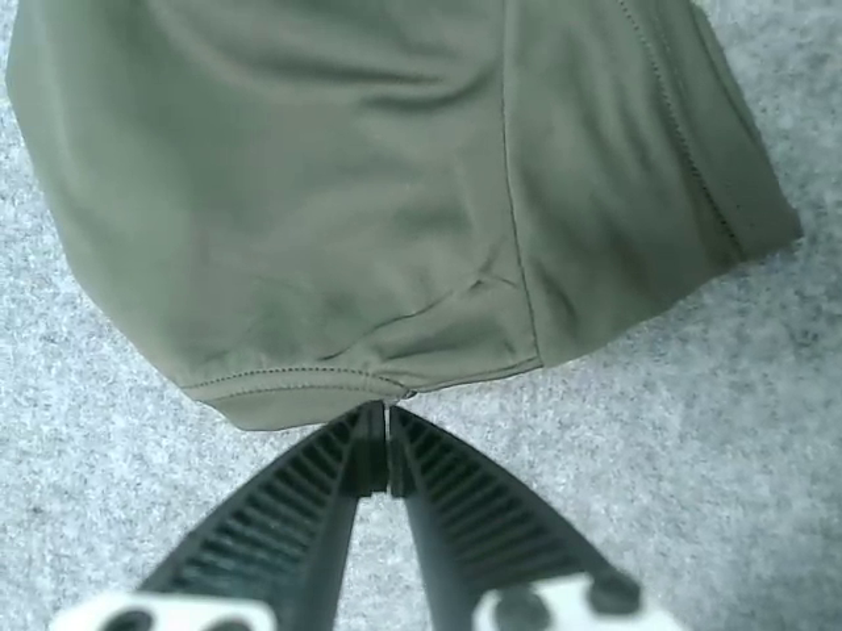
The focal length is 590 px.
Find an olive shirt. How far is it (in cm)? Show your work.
Position in the image: (394, 209)
Endpoints: (53, 215), (796, 215)
Apparent size = 796 − 53 = 743 px
Real size ≈ 27.0 cm
Distance = focal length × real size / apparent size = 590 × 27.0 / 743 = 21.4 cm
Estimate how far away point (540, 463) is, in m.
0.21
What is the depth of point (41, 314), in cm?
27.2
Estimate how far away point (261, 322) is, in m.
0.22
